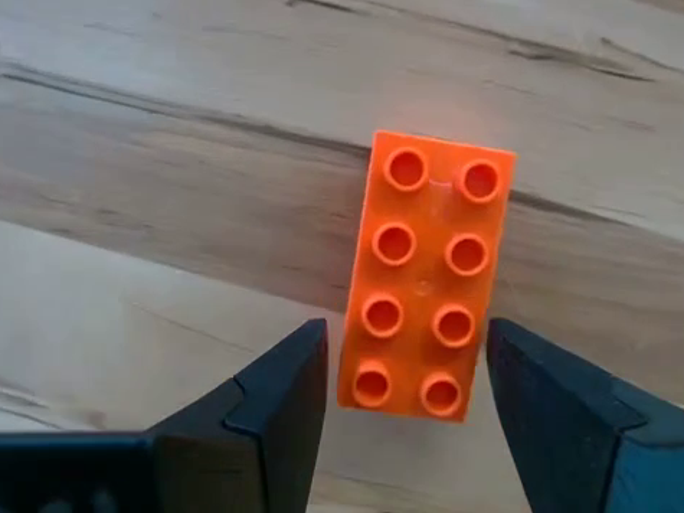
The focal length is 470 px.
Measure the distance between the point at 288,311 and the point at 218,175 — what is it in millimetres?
40

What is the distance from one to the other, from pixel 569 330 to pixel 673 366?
0.033m

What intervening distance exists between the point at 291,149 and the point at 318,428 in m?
0.068

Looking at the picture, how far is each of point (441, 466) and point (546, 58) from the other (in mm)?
114

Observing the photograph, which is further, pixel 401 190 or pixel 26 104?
pixel 26 104

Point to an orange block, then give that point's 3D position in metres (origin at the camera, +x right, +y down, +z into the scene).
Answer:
[425,271], at (0.018, 0.003, 0.101)

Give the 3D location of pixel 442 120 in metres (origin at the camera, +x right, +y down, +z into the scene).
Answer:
(0.026, -0.035, 0.120)

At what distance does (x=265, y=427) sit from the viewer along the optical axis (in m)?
0.061

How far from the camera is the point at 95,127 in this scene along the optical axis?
0.121 metres

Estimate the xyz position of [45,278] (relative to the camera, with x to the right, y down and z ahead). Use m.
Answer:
(-0.078, 0.006, 0.126)

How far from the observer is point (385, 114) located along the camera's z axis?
0.392 feet

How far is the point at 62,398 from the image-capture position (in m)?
0.130

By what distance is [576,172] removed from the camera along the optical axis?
0.120m

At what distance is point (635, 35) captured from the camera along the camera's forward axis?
116 mm

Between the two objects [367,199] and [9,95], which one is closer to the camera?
[367,199]

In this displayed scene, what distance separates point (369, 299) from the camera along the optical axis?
10.2cm

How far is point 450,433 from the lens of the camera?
130mm
